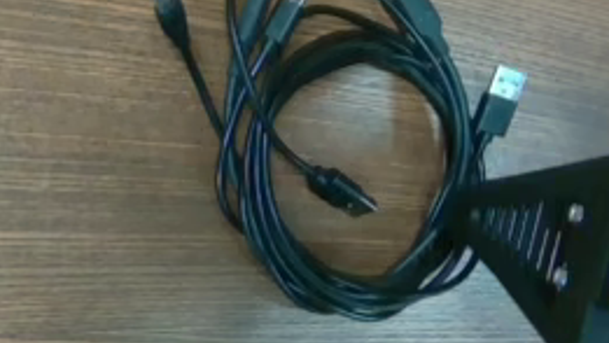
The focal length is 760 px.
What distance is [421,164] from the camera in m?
0.348

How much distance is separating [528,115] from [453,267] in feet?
0.288

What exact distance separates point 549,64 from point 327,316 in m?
0.168

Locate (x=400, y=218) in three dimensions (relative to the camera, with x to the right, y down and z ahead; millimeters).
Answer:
(40, 20, 344)

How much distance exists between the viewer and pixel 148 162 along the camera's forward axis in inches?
10.93

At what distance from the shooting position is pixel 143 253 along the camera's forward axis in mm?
279

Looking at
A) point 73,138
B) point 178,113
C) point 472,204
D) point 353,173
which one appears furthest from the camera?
point 353,173

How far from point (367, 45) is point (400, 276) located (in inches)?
3.92

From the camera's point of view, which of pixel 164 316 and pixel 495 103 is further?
pixel 495 103

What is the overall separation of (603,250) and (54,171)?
0.589 feet

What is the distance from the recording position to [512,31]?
373 mm

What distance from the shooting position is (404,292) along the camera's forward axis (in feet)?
1.098

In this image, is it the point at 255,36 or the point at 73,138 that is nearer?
the point at 73,138

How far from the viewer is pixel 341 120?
1.063 feet

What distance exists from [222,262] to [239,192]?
0.029 m

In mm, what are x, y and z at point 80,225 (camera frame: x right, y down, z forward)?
(-81, 19, 265)

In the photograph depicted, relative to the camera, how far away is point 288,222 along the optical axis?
0.313 metres

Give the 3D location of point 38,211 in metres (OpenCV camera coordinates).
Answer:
(-0.094, 0.014, 0.256)

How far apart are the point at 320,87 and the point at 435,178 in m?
0.073

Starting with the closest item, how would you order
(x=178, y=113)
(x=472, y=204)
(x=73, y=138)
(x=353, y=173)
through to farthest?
(x=73, y=138) < (x=178, y=113) < (x=472, y=204) < (x=353, y=173)

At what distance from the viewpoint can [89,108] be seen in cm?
26.4

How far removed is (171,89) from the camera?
0.281m
